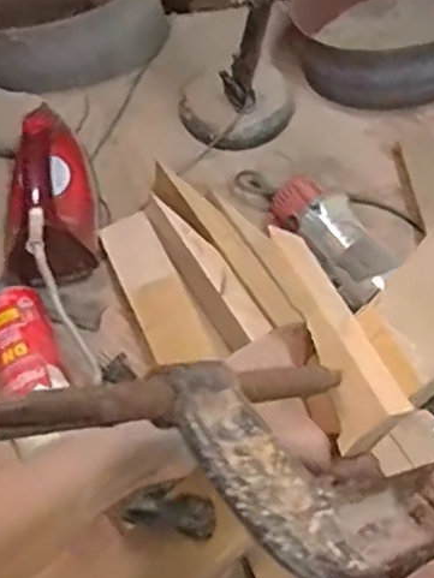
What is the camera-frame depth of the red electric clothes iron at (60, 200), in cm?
82.1
